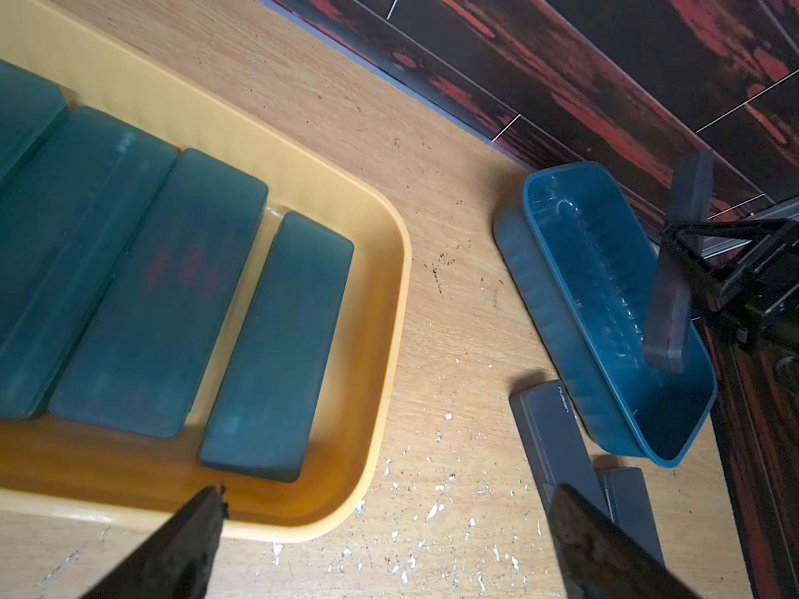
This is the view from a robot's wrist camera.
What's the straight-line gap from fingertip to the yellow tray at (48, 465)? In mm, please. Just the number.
206
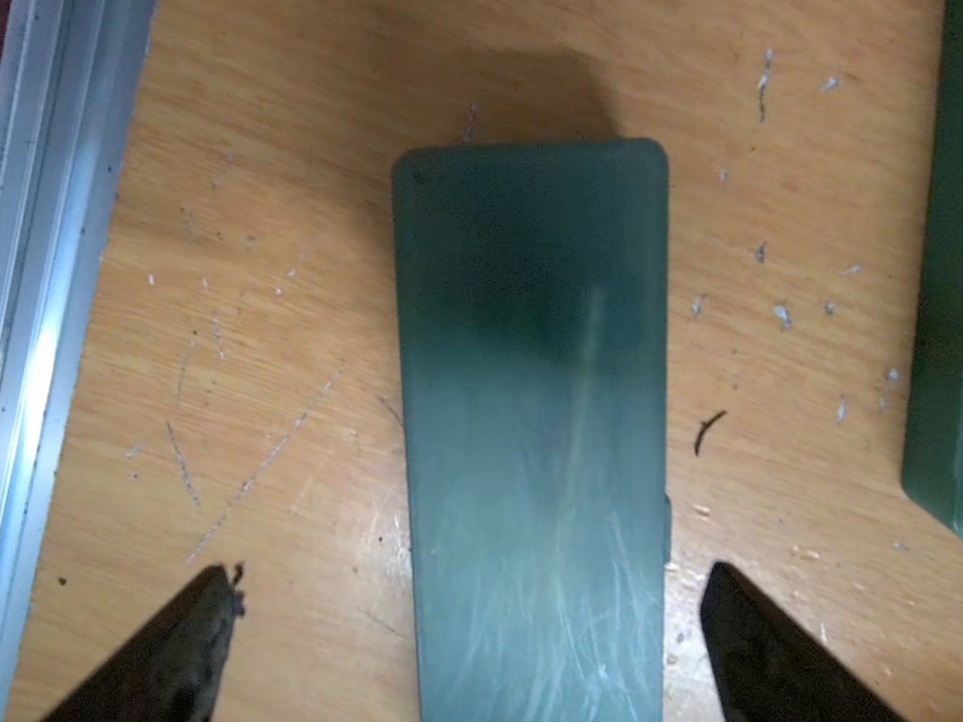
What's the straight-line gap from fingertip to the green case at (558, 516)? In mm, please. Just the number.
34
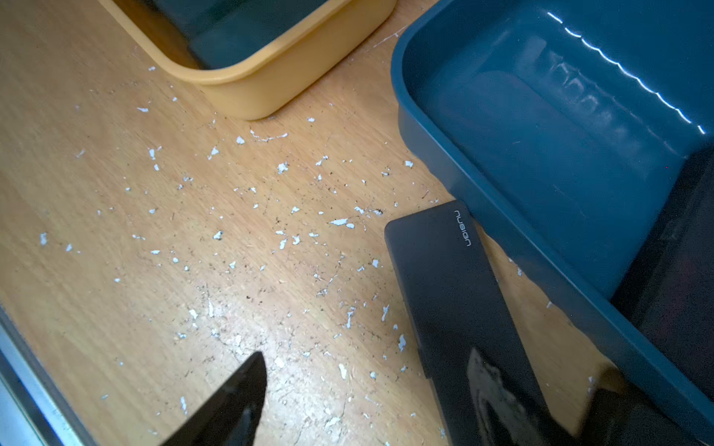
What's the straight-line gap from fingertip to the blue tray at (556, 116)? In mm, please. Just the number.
273
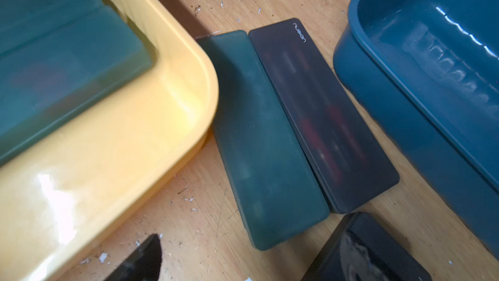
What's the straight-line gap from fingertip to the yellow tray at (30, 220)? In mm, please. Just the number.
191
